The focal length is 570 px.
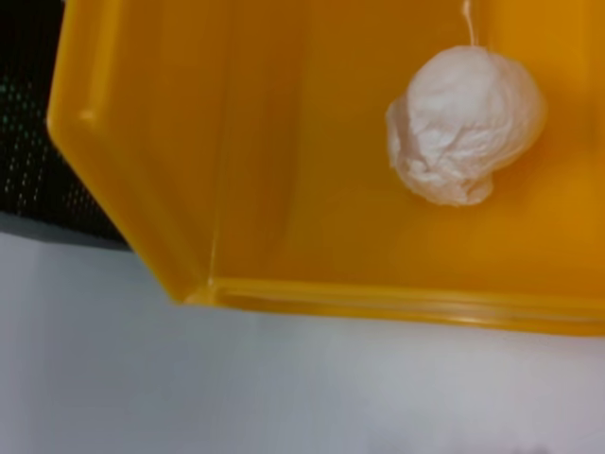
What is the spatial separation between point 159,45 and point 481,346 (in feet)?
0.475

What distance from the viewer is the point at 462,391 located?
0.203 m

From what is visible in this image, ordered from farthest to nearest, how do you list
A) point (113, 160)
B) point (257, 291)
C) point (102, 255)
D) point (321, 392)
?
point (102, 255) → point (321, 392) → point (257, 291) → point (113, 160)

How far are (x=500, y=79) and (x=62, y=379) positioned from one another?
0.216 metres

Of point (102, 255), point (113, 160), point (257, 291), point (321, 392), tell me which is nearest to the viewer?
point (113, 160)

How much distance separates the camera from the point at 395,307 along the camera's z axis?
0.555 ft

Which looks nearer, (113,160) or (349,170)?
(113,160)

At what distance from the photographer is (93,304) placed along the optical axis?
0.257m

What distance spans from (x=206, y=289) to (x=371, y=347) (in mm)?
74

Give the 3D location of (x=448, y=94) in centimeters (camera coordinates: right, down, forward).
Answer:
(4.3, -4.2, 17.8)

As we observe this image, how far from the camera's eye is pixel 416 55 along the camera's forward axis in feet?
0.754

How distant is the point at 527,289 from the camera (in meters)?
0.199

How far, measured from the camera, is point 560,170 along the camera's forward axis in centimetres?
20.4

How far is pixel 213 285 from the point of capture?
6.84 inches

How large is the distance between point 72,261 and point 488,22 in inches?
8.12

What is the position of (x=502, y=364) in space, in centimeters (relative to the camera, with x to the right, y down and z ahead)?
(6.7, 4.7, 20.1)

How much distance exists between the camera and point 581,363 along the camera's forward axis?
0.193m

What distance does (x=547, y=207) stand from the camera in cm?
20.3

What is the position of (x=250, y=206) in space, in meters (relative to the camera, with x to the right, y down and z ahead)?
(-0.020, -0.008, 0.201)

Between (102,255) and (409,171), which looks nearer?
(409,171)

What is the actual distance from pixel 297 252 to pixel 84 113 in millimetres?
113

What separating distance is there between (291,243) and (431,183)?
0.209 ft
